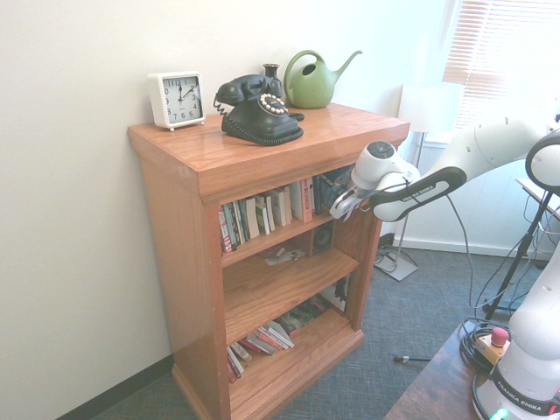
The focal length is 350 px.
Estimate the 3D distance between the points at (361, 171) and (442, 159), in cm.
22.5
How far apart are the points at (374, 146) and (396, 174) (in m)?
0.094
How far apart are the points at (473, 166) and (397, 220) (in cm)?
22.5
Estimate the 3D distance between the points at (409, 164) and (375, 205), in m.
0.155
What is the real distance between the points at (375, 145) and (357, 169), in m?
0.083
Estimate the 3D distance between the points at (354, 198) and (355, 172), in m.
0.088
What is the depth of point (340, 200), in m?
1.014
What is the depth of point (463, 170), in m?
0.750
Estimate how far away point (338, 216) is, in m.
1.060
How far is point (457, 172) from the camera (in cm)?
75.0
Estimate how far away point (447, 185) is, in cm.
77.5
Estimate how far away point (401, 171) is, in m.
0.920
